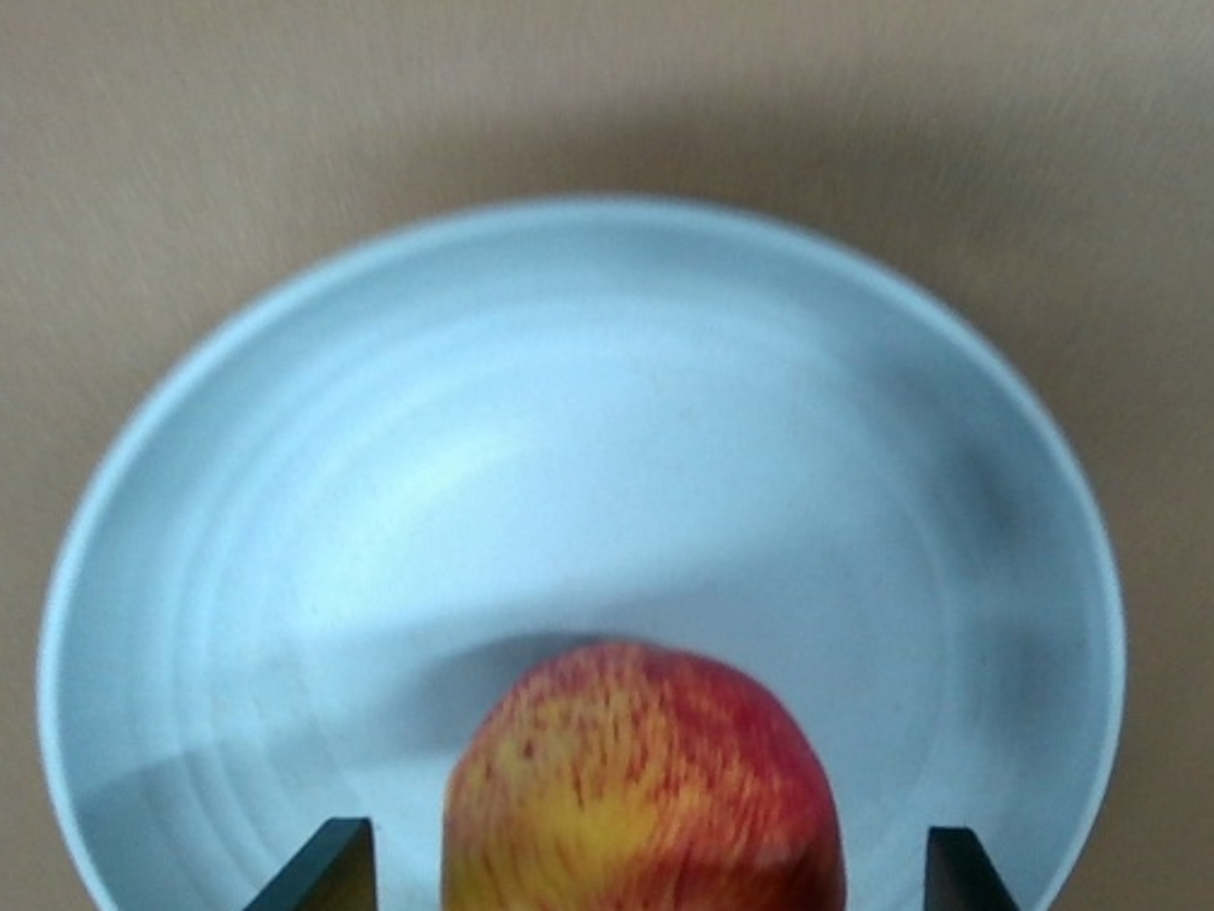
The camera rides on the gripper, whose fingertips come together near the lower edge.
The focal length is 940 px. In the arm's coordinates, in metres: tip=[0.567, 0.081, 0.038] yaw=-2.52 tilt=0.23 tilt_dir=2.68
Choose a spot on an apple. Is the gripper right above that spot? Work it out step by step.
Apple: at (646, 890)
Spot straight below the gripper: (652, 880)
Offset right in the picture ≈ -0.002 m
Offset up in the picture ≈ 0.016 m
Picture right, in the arm's axes = (cos(yaw), sin(yaw)) = (cos(-2.52), sin(-2.52)) = (-0.813, -0.582)
Picture up, in the arm's axes = (-sin(yaw), cos(yaw)) = (0.582, -0.813)
Move = offset right × picture right + offset up × picture up = -0.002 × (-0.813, -0.582) + 0.016 × (0.582, -0.813) = (0.011, -0.012) m
Target = tip + move = (0.567, 0.081) + (0.011, -0.012) = (0.578, 0.069) m
Length of the move = √(0.011² + (-0.012)²) = 0.016 m
Lined up (within 0.02 m)? 0.016 < 0.02, so yes
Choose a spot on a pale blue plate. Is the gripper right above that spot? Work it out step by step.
Pale blue plate: at (519, 432)
Spot straight below the gripper: (652, 880)
Offset right in the picture ≈ -0.020 m
Offset up in the picture ≈ 0.075 m
Picture right, in the arm's axes = (cos(yaw), sin(yaw)) = (cos(-2.52), sin(-2.52)) = (-0.813, -0.582)
Picture up, in the arm's axes = (-sin(yaw), cos(yaw)) = (0.582, -0.813)
Move = offset right × picture right + offset up × picture up = -0.020 × (-0.813, -0.582) + 0.075 × (0.582, -0.813) = (0.060, -0.049) m
Target = tip + move = (0.567, 0.081) + (0.060, -0.049) = (0.627, 0.032) m
Length of the move = √(0.060² + (-0.049)²) = 0.077 m
Lined up (within 0.02 m)? 0.077 ≥ 0.02, so no
